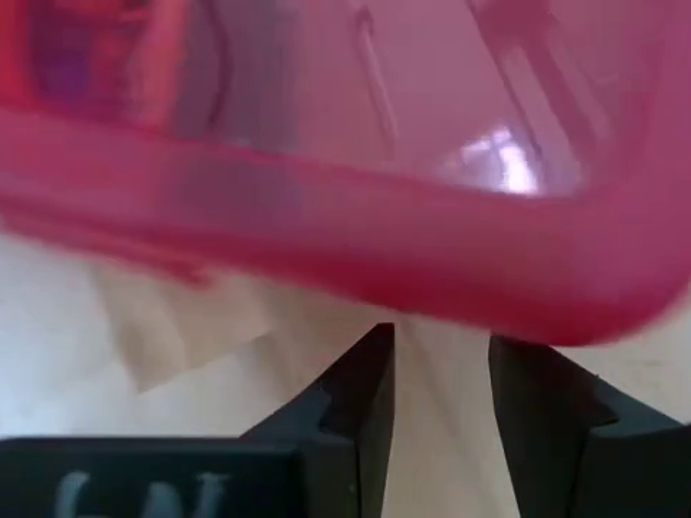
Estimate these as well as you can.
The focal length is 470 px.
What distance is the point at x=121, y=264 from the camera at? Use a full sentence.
The picture puts the point at x=121, y=264 at a depth of 6.0 inches.

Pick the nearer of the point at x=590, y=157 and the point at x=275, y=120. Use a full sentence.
From the camera's viewpoint, the closer of the point at x=590, y=157 and the point at x=275, y=120 is the point at x=590, y=157.

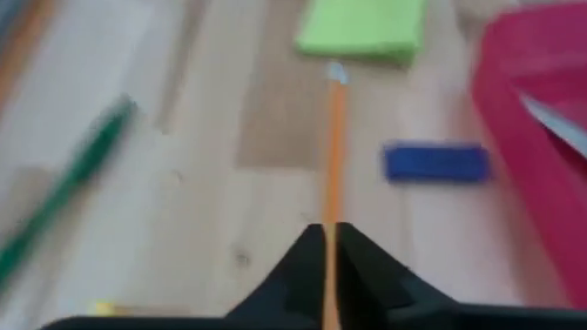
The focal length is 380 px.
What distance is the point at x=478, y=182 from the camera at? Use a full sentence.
The picture puts the point at x=478, y=182 at a depth of 7.5 inches.

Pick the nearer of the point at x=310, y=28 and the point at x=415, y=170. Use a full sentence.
From the camera's viewpoint, the closer of the point at x=310, y=28 and the point at x=415, y=170 is the point at x=415, y=170.

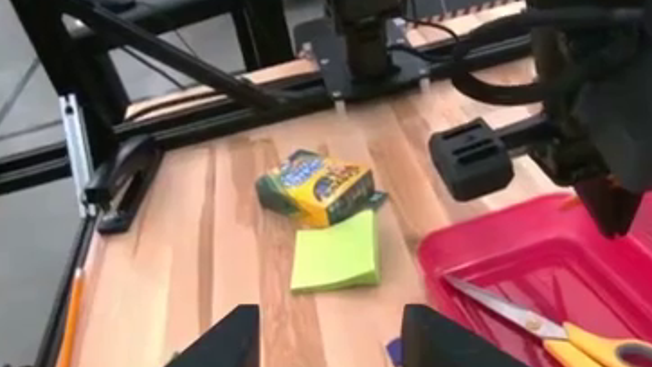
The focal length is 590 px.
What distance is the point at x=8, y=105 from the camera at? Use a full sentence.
The picture puts the point at x=8, y=105 at a depth of 129.6 inches.

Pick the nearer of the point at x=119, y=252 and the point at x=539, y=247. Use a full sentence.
From the camera's viewpoint, the closer of the point at x=119, y=252 and the point at x=539, y=247 is the point at x=539, y=247.

